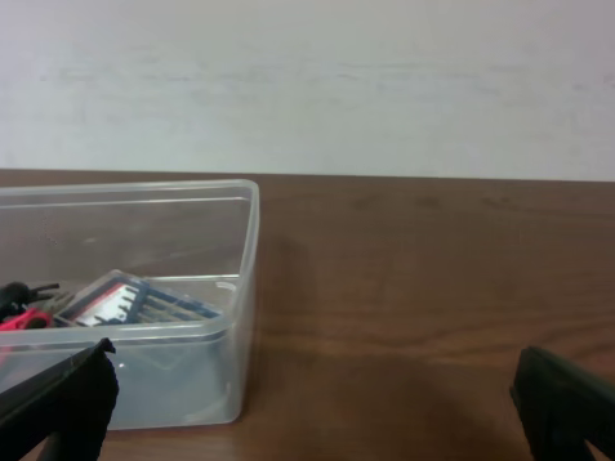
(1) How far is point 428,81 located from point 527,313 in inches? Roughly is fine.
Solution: 13 in
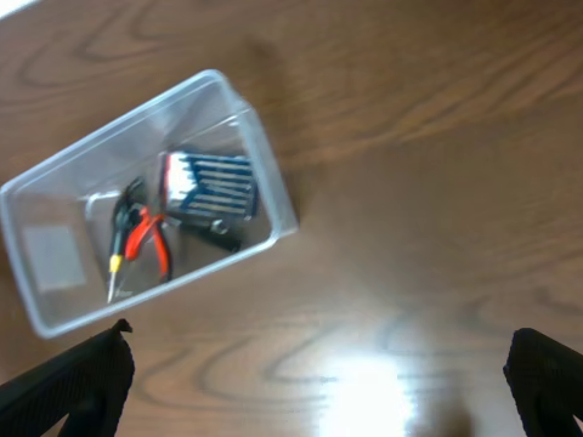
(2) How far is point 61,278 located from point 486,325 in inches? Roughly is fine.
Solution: 20 in
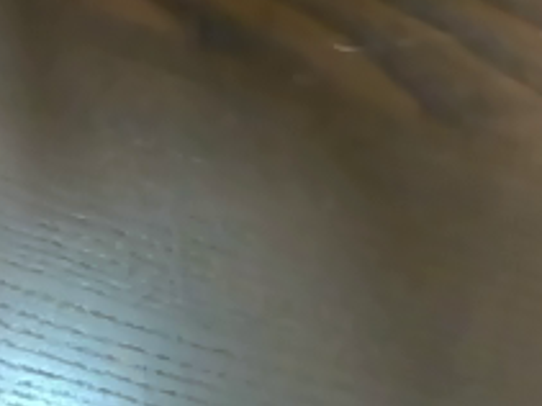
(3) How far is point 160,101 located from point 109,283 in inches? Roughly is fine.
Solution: 2 in
